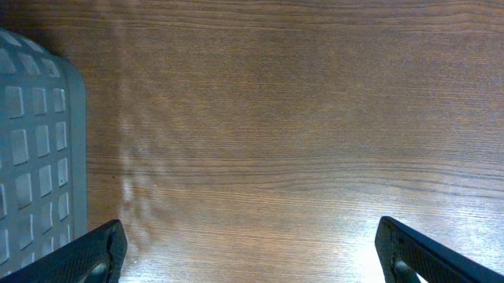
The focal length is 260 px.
What is the lateral distance, with direction, from the gripper tips to the basket at [35, 157]? 190 millimeters to the left
How far ahead of the fingertips, along the approach axis, is the basket at [35, 157]? 122 millimeters
